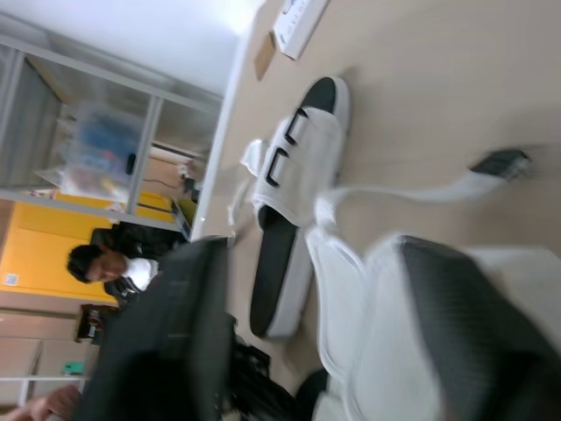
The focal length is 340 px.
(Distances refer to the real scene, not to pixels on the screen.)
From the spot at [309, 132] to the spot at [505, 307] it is 25.8 cm.
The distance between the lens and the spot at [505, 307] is 6.8 cm.
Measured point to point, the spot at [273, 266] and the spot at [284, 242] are 2.6 cm apart.
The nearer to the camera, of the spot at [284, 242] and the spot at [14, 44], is the spot at [284, 242].
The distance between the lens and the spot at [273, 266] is 32.8 cm.
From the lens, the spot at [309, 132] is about 30.8 cm away.
